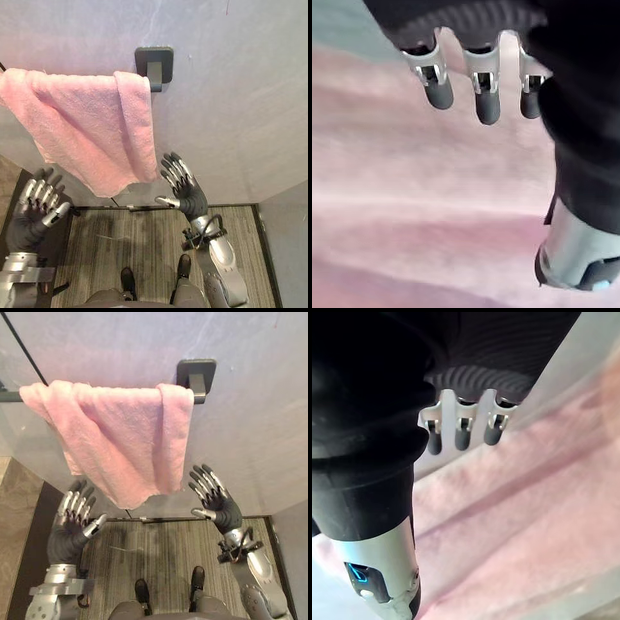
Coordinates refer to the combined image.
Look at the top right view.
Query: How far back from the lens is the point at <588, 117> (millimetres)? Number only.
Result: 60
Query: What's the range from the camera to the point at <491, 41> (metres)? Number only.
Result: 0.113
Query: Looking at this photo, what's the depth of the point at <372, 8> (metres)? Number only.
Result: 0.091
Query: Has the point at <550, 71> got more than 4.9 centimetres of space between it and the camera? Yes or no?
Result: Yes.
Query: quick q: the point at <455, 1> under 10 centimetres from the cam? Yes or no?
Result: Yes.
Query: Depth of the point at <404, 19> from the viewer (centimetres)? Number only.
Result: 8.9
